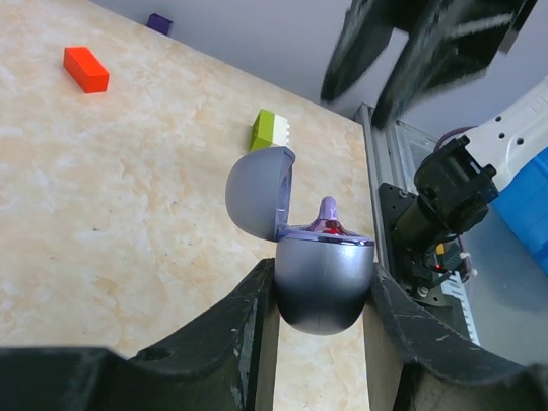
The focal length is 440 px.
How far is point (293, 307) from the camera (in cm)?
11.4
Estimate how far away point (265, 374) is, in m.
0.092
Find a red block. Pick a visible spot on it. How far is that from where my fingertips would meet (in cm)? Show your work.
Where the fingertips would meet: pixel (319, 274), depth ≈ 14.9 cm
Red block: pixel (83, 67), depth ≈ 47.9 cm
Forward = object depth - fingertip depth = 47.9 - 14.9 = 33.0 cm
Right of the fingertips ≈ -26.0 cm
Down from the fingertips ≈ -18.4 cm
Total distance = sqrt(forward^2 + right^2 + down^2) = sqrt(33.0^2 + (-26.0)^2 + (-18.4)^2) = 45.9 cm
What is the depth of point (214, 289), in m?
0.403
